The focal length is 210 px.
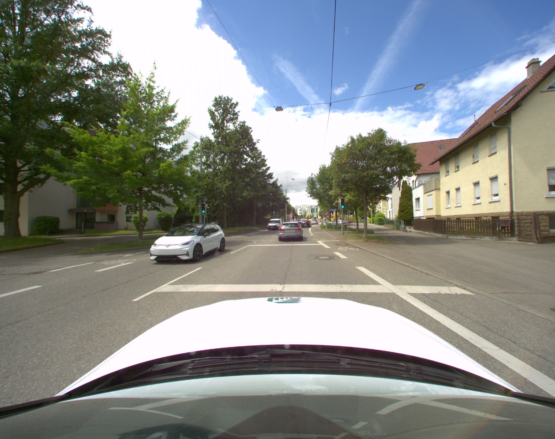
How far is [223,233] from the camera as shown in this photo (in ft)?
37.4

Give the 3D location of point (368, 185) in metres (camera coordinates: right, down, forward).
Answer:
(5.72, -2.13, 13.65)

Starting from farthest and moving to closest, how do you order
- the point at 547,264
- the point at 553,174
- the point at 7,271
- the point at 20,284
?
the point at 553,174 → the point at 7,271 → the point at 547,264 → the point at 20,284

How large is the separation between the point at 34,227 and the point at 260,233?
938 inches

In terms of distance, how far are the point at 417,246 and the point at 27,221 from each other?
34.9m

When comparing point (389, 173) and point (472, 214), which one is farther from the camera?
point (472, 214)

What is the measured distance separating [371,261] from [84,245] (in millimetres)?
18434

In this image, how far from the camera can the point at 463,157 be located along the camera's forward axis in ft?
58.1

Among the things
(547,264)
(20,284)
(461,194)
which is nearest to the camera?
(20,284)

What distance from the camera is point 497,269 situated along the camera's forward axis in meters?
6.28

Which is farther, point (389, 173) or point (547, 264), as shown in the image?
point (389, 173)

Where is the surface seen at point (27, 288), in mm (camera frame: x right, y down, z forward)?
(-6405, 1741, 5236)

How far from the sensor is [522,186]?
12.2 meters

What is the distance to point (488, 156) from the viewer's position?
47.5 feet

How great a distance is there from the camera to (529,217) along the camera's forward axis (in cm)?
1204

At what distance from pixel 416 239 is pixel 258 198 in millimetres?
29816

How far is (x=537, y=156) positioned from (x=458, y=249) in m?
8.45

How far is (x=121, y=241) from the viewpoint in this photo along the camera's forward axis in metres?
17.4

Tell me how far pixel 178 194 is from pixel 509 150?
21220 mm

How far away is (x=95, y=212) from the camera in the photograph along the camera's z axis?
27.7m

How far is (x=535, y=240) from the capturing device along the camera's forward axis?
10.9 m

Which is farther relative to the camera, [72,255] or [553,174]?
[553,174]

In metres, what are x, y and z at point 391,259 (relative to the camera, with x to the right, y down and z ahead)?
(4.15, 1.54, 7.83)
